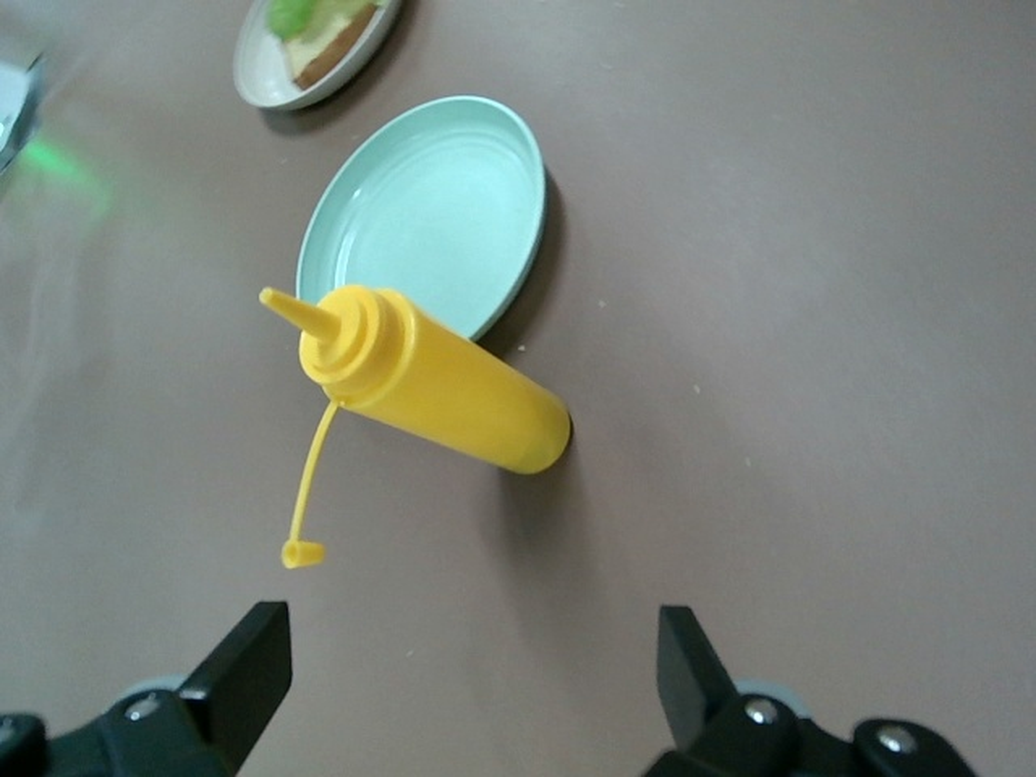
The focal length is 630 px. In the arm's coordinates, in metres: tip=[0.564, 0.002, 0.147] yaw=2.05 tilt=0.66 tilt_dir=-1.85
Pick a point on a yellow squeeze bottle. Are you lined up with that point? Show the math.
Yellow squeeze bottle: pixel (382, 360)
Spot straight below the gripper: (655, 607)
Offset right in the image ≈ -0.043 m
Offset up in the image ≈ 0.083 m
Image right, in the arm's axes = (cos(yaw), sin(yaw)) = (cos(2.05), sin(2.05)) = (-0.461, 0.887)
Image up, in the arm's axes = (-sin(yaw), cos(yaw)) = (-0.887, -0.461)
Move = offset right * image right + offset up * image up = -0.043 * (-0.461, 0.887) + 0.083 * (-0.887, -0.461) = (-0.054, -0.076) m
New position = tip + move = (0.564, 0.002) + (-0.054, -0.076) = (0.510, -0.074) m
Distance to move = sqrt((-0.054)^2 + (-0.076)^2) = 0.093 m
Lined up (within 0.02 m)? 0.093 >= 0.02, so no
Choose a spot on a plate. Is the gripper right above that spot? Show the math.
Plate: pixel (429, 214)
Spot straight below the gripper: (655, 607)
Offset right in the image ≈ -0.135 m
Offset up in the image ≈ 0.254 m
Image right, in the arm's axes = (cos(yaw), sin(yaw)) = (cos(2.05), sin(2.05)) = (-0.461, 0.887)
Image up, in the arm's axes = (-sin(yaw), cos(yaw)) = (-0.887, -0.461)
Move = offset right * image right + offset up * image up = -0.135 * (-0.461, 0.887) + 0.254 * (-0.887, -0.461) = (-0.163, -0.237) m
New position = tip + move = (0.564, 0.002) + (-0.163, -0.237) = (0.401, -0.235) m
Distance to move = sqrt((-0.163)^2 + (-0.237)^2) = 0.288 m
Lined up (within 0.02 m)? 0.288 >= 0.02, so no
